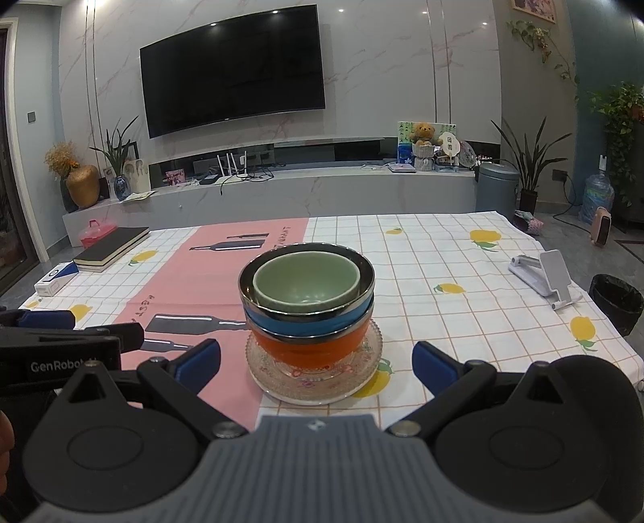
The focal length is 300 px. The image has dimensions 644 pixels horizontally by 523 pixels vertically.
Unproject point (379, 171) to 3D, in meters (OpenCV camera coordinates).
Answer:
(0.363, -0.578, 1.675)

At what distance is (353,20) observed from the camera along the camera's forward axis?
135.2 cm

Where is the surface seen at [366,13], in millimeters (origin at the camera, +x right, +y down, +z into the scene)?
(301, -1572, 1320)

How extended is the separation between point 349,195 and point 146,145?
1517mm

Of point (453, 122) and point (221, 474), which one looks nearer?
point (221, 474)

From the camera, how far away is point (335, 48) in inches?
57.51

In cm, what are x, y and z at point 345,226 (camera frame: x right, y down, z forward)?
(6.3, -10.1, 68.0)

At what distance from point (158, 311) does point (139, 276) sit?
0.165 metres

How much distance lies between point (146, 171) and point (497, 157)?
249.8 centimetres

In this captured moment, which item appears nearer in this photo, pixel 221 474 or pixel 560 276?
pixel 221 474

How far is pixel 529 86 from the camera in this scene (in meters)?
1.391

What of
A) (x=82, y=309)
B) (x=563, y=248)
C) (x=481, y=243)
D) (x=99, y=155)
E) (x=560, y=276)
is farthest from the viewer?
(x=99, y=155)

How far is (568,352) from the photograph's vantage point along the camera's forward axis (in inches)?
11.03

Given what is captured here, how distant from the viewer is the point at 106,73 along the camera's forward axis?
1490 mm

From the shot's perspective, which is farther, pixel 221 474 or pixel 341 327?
pixel 341 327

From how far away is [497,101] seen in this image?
150.4cm

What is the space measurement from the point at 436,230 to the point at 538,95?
1877mm

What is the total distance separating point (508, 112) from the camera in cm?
152.4

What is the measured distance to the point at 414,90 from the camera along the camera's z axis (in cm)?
155.9

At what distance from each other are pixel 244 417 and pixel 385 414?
13.8cm

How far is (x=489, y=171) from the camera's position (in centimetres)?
136.0

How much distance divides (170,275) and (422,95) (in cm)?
177.3

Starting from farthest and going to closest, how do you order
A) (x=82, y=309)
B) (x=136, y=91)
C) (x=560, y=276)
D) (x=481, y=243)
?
1. (x=136, y=91)
2. (x=481, y=243)
3. (x=82, y=309)
4. (x=560, y=276)
